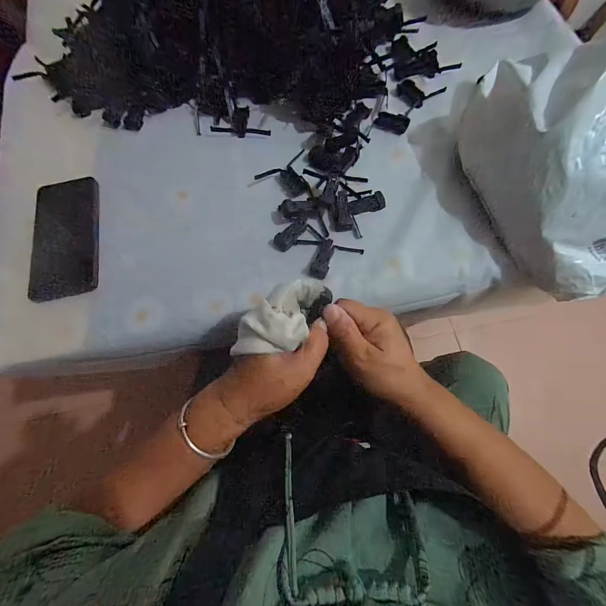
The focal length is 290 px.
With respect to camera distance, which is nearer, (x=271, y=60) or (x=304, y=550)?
(x=304, y=550)

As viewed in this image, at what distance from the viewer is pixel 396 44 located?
0.461m

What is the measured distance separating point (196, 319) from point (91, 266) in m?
0.145

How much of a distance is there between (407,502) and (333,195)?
32.8cm

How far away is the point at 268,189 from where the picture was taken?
0.394 m

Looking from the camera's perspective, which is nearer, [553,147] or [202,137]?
[553,147]

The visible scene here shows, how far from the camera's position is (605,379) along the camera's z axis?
684mm

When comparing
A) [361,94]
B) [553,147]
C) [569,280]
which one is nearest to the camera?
[553,147]

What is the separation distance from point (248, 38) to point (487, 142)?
0.344 metres

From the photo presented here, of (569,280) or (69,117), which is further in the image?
(69,117)

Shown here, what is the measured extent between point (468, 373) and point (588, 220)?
0.747 ft

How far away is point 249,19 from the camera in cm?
39.3

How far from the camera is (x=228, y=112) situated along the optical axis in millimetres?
427

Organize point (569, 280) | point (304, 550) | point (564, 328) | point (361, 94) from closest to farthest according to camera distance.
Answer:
1. point (304, 550)
2. point (569, 280)
3. point (361, 94)
4. point (564, 328)

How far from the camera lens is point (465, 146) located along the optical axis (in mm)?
368

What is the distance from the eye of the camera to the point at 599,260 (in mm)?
308

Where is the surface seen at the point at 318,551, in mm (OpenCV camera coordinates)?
(10, 165, 194)

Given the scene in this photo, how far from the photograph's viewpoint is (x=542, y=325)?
31.85 inches

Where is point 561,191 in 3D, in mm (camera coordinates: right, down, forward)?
(258, -111, 292)

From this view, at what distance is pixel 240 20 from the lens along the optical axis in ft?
1.293

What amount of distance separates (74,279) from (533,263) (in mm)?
527

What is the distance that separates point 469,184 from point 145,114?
1.542 ft

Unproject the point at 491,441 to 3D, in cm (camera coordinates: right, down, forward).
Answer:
(16.2, 11.9, 25.1)
